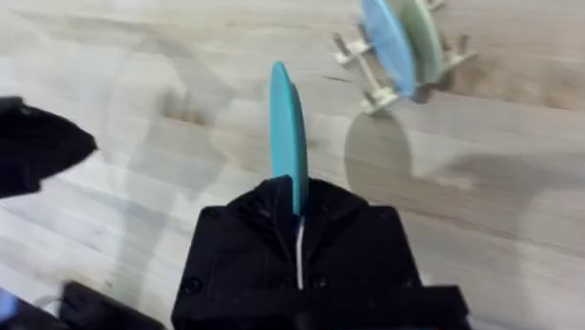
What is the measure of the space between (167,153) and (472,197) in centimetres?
40.2

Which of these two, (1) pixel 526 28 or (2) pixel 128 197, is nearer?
(1) pixel 526 28

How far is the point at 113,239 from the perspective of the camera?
54.4 cm

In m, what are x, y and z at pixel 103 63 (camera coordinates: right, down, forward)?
(-0.309, -0.165, 0.572)

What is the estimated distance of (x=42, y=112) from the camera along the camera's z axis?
30.5cm

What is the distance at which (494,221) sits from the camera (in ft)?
1.180

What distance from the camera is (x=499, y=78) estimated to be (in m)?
0.361

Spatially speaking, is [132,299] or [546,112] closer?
[546,112]

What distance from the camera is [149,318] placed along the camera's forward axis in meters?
0.508

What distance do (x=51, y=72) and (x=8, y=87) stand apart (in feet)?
0.384

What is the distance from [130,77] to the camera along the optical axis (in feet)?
1.802

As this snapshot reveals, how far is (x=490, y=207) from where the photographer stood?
361 mm

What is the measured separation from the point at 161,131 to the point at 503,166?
0.443 meters

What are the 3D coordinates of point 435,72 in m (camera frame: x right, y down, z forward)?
(0.128, -0.083, 0.312)

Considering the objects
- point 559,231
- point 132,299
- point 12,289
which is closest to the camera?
point 559,231

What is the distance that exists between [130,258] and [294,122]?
0.455 metres

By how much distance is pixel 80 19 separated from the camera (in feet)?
1.965

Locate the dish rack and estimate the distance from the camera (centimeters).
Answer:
(405, 62), 29.7 centimeters
